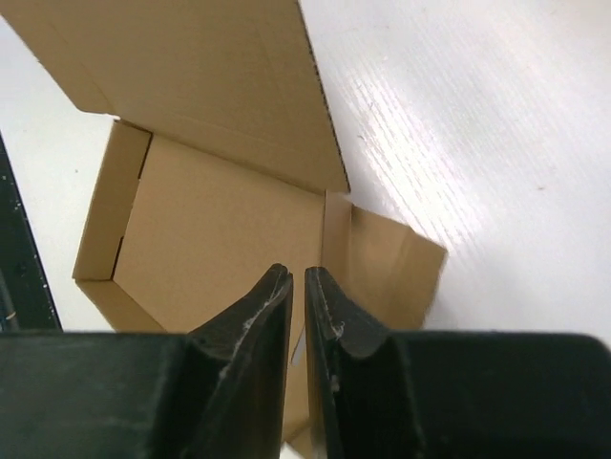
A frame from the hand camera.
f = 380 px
Input: Distance of the spot at pixel column 499, row 133 from the lens, in inches?
Output: 9.2 inches
Input: Need the farther of the spot at pixel column 554, row 96 and the spot at pixel column 15, row 276 from the camera.
Output: the spot at pixel column 15, row 276
Input: What is the true 3D distance from the spot at pixel column 15, row 276 to the spot at pixel column 56, row 41, in inches?
Output: 9.7 inches
Input: What's the spatial distance between the spot at pixel column 554, row 96 and the spot at pixel column 279, row 196, in inches?
Output: 7.0 inches
